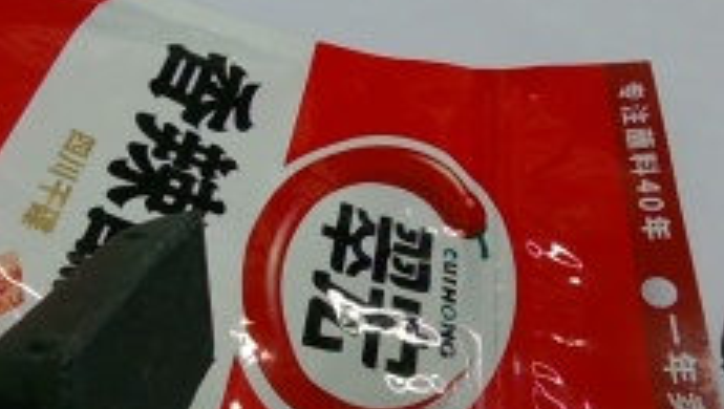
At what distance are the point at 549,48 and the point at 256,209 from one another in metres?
0.127

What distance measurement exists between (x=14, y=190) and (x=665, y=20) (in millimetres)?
236

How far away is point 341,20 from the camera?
21.9 cm

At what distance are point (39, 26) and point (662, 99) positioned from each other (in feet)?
0.634

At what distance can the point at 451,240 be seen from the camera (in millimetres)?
167

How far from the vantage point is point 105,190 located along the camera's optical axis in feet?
0.503

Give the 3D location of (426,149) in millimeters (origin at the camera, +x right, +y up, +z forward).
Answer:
(18, 15, 186)

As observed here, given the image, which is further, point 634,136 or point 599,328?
point 634,136

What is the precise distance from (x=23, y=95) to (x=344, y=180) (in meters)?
0.075

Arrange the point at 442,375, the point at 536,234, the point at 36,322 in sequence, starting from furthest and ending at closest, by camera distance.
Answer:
the point at 536,234 > the point at 442,375 > the point at 36,322

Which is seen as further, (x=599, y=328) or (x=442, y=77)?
(x=442, y=77)

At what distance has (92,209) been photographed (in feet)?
0.491

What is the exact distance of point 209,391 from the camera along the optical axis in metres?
0.137

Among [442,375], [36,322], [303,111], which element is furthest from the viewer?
[303,111]

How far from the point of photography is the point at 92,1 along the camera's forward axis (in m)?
0.183

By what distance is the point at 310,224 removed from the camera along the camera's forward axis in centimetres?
16.7

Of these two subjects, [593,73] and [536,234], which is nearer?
[536,234]

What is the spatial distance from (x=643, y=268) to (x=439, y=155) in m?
0.060

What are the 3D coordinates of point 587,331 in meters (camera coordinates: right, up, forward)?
(0.051, -0.029, 0.150)

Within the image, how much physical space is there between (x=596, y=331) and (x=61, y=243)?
4.54 inches

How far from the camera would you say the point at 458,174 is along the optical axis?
0.594 feet

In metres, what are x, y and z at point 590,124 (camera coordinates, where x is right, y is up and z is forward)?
(0.064, 0.023, 0.188)

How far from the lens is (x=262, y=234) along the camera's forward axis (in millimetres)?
163
